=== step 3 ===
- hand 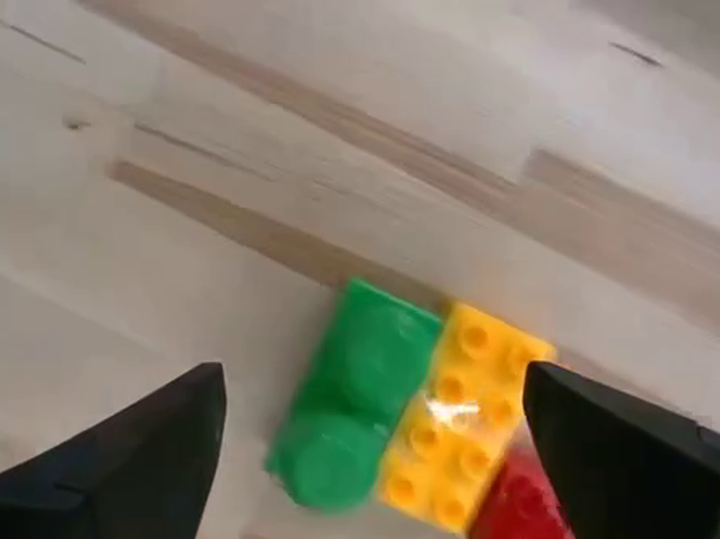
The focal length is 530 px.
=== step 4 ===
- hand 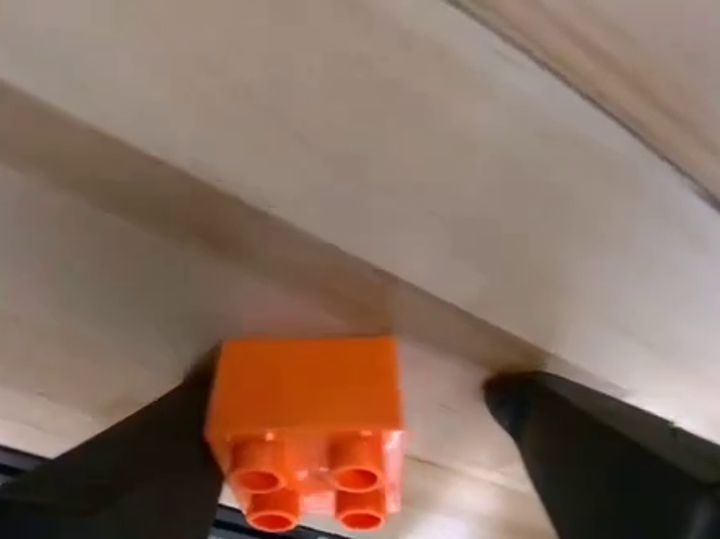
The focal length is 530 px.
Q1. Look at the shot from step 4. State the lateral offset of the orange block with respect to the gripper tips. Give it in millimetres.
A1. 14 millimetres to the left

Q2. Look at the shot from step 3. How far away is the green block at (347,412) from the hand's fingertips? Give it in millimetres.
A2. 35 millimetres

